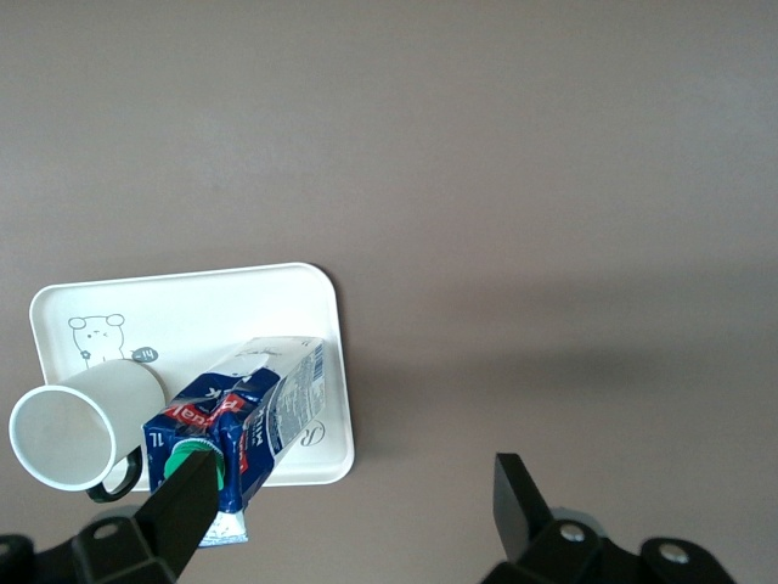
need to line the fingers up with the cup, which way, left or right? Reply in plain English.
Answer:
In this image, the cup sits on the gripper's left.
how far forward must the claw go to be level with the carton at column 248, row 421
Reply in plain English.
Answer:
Projected onto the approach axis, the distance from the fingertips to the carton comes to 122 mm.
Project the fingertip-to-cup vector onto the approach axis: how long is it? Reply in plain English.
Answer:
In the gripper's forward direction, the gap from the tips to the cup measures 282 mm.
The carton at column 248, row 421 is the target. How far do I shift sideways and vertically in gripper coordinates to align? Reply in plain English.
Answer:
To center the carton at column 248, row 421 on the tool axis, the gripper moves 76 mm left and 33 mm down.
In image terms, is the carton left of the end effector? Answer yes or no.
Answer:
yes
